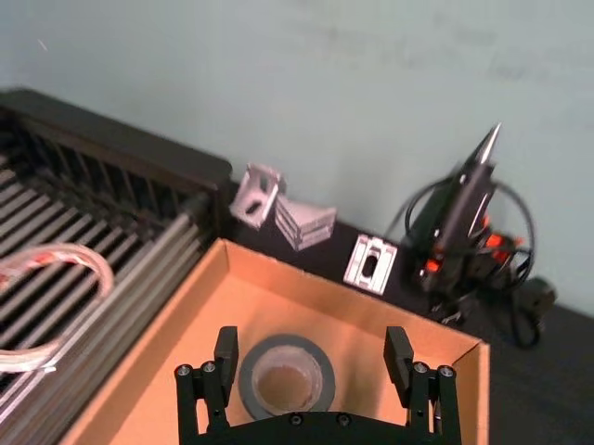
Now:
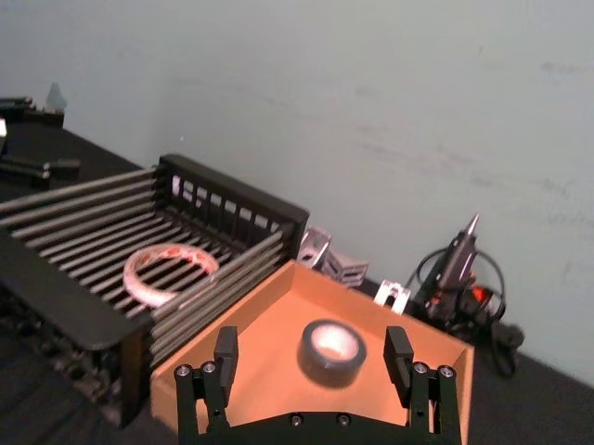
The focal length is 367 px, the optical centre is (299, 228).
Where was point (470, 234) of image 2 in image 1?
[484, 162]
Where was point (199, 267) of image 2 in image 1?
[89, 271]
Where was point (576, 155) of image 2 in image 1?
out of view
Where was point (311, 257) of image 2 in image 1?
[259, 205]
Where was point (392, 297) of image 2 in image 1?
[372, 257]
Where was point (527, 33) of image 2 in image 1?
out of view
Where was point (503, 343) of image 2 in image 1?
[527, 309]
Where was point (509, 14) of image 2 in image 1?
out of view
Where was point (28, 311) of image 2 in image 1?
out of view
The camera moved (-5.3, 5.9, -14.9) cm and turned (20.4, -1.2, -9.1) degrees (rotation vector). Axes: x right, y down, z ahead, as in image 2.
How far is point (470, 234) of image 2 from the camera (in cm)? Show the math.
Match in image 1: (484, 162)
Lens distortion: small
Without the rotation = (484, 162) rotated by (-20.4, 1.2, 9.1) degrees = (494, 325)
Shift in y = 325 − 234 = 91 px
Pixels from centre = 325 − 228 = 97 px
Depth = (focal length × move down − pixels from centre × move ahead) ÷ shift = (367 × 5.9 − 97 × (-14.9)) ÷ 91 = (2165.3 − (-1445.3)) ÷ 91 = 3610.6 ÷ 91 = 39.7 cm
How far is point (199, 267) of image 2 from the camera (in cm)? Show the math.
Match in image 1: (89, 271)
Lens distortion: small
Without the rotation = (89, 271) rotated by (-20.4, 1.2, 9.1) degrees = (64, 375)
Shift in x = 64 − 199 = -135 px
Pixels from centre = 64 − 299 = -235 px
Depth = (focal length × move right − pixels from centre × move ahead) ÷ shift = (367 × (-5.3) − (-235) × (-14.9)) ÷ (-135) = (-1945.1 − 3501.5) ÷ (-135) = -5446.6 ÷ (-135) = 40.3 cm
